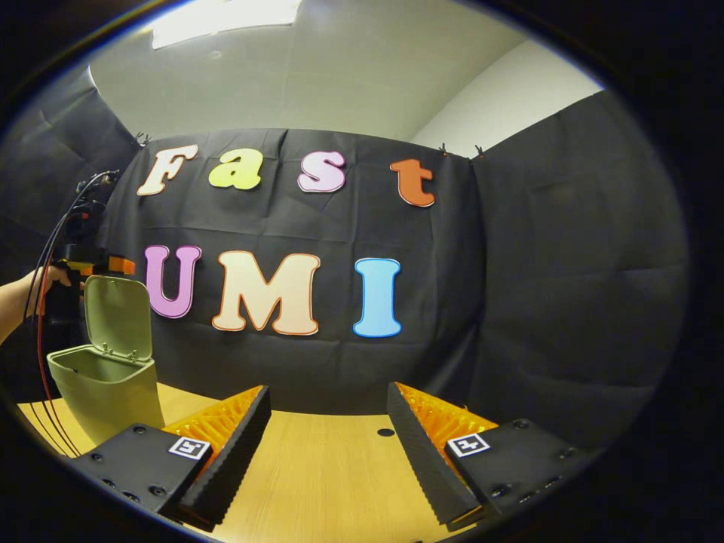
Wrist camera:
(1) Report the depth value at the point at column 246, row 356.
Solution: The camera is 67.3 cm from the point at column 246, row 356.
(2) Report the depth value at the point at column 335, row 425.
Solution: The camera is 61.4 cm from the point at column 335, row 425.
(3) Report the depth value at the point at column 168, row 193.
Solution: The camera is 75.2 cm from the point at column 168, row 193.
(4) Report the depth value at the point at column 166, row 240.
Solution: The camera is 69.8 cm from the point at column 166, row 240.
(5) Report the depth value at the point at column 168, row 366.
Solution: The camera is 59.0 cm from the point at column 168, row 366.
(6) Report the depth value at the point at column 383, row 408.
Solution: The camera is 72.3 cm from the point at column 383, row 408.
